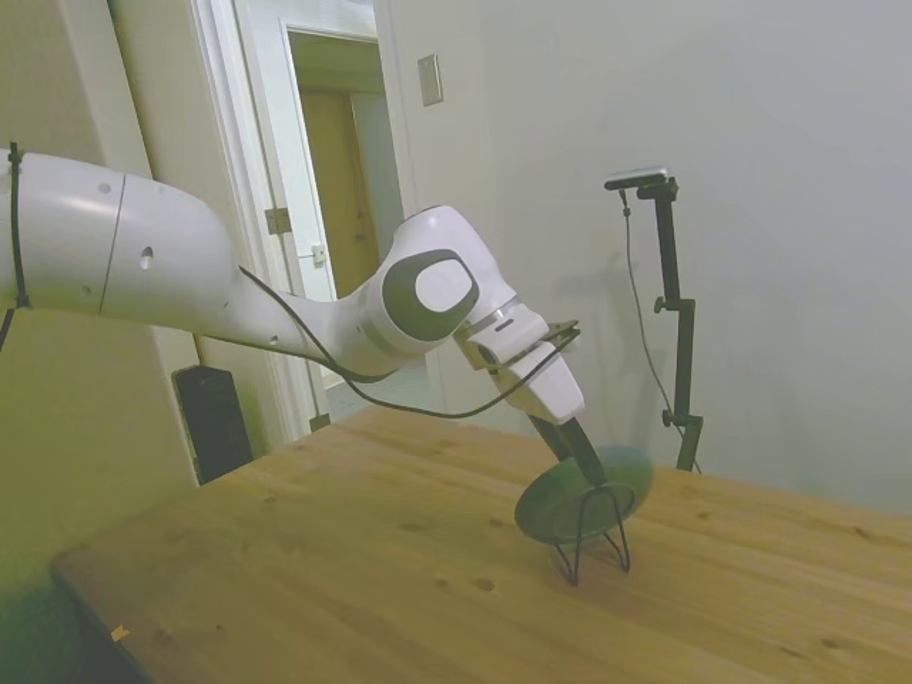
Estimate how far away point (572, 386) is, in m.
0.544
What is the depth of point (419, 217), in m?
0.582
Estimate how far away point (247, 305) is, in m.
0.524
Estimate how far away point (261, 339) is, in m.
0.546
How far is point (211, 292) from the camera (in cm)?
43.1
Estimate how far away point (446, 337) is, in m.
0.542
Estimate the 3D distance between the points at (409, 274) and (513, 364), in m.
0.134
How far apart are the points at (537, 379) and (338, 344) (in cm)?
21.1
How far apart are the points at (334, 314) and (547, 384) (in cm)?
23.7
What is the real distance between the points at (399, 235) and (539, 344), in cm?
18.4
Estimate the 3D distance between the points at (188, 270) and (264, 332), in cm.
14.3
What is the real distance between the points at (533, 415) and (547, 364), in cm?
15.0
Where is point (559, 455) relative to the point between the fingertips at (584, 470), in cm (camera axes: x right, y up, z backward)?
-2.4, 1.2, -3.3
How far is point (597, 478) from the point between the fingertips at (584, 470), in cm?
4.4
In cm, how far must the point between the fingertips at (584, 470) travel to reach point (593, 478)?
4.5
